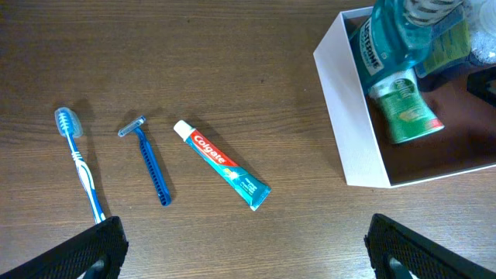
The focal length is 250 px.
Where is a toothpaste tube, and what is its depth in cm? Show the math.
Position in the image: (253, 191)
Opposite edges: (182, 120), (263, 201)
Span in the image = √((263 − 182)² + (201 − 120)²) = 115 px
Physical span ≈ 14.3 cm
Distance = focal length × physical span / span in the image = 250 × 14.3 / 115 = 31.1 cm
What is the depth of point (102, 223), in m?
0.085
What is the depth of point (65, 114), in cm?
30.3
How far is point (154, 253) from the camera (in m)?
0.307
